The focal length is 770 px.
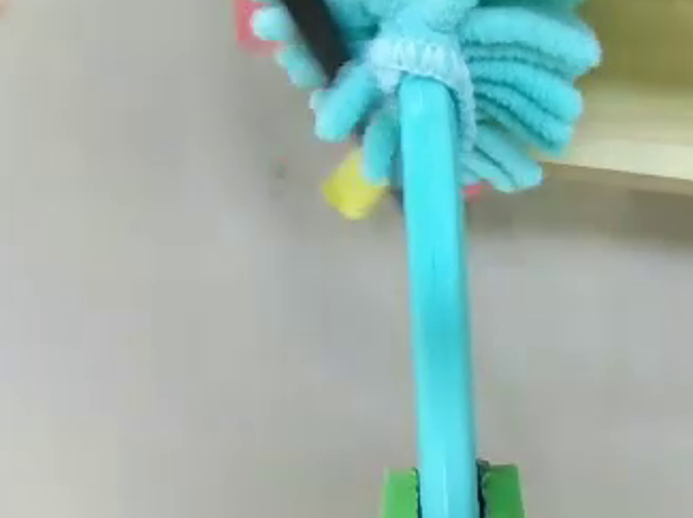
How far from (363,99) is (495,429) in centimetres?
24.6

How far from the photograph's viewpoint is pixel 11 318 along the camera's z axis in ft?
1.325

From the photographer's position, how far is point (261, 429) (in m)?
0.367

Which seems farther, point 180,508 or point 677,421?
point 180,508

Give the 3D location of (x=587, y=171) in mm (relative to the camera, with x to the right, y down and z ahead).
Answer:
(64, -24, 200)

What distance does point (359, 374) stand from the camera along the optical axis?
362 millimetres

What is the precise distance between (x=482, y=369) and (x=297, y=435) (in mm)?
94

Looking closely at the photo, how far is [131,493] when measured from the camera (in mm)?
374

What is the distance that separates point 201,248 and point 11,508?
181 millimetres

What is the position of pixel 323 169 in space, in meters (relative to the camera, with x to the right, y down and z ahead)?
(-0.012, -0.044, 0.383)

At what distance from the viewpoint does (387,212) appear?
14.67 inches

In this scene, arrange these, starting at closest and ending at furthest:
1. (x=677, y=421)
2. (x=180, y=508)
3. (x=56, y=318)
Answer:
(x=677, y=421)
(x=180, y=508)
(x=56, y=318)

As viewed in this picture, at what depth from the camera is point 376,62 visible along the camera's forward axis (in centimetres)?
12.9

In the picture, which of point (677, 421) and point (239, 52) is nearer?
point (677, 421)

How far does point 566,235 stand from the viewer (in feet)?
1.162

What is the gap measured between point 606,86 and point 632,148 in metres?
0.019

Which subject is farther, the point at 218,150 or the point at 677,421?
the point at 218,150

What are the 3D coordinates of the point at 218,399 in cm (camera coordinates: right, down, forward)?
(-6.3, 6.9, 37.3)

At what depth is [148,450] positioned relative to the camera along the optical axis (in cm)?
37.6

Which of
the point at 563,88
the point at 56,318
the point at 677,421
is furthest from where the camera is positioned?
the point at 56,318

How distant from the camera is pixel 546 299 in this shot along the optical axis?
1.151 feet

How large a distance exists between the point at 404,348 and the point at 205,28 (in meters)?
0.205
